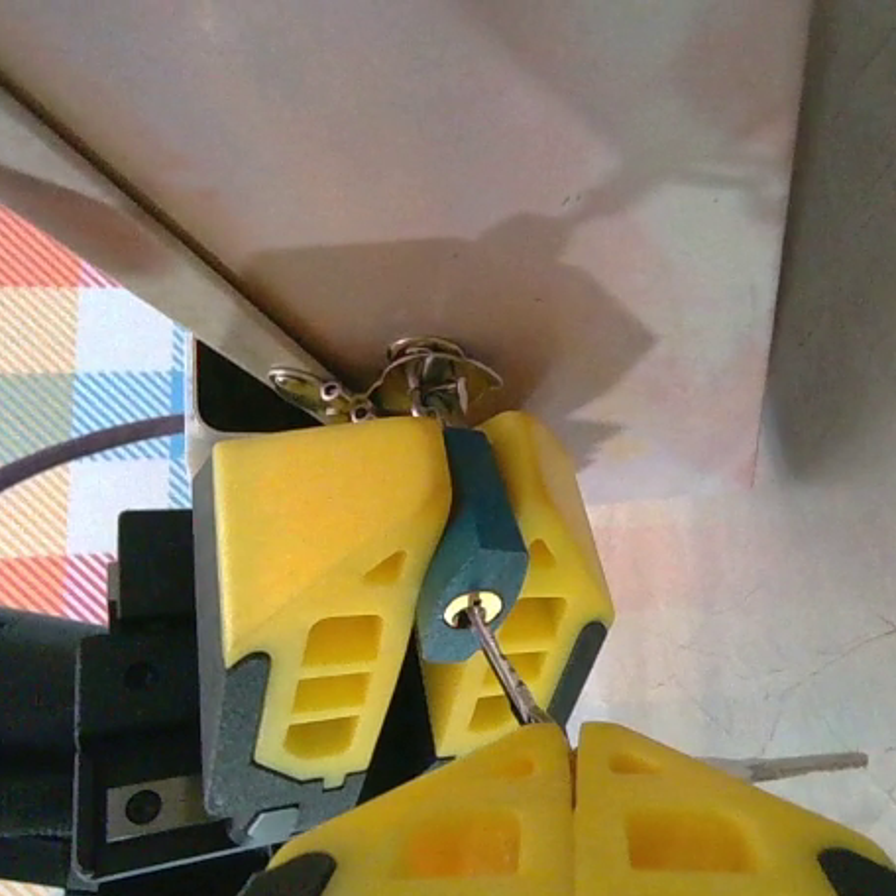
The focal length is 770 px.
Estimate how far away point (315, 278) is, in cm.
10.0
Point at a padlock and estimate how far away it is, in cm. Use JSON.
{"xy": [472, 547], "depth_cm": 9.8}
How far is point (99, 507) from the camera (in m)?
0.71
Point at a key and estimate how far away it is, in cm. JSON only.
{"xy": [505, 678], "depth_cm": 10.8}
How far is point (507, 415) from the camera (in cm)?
11.1
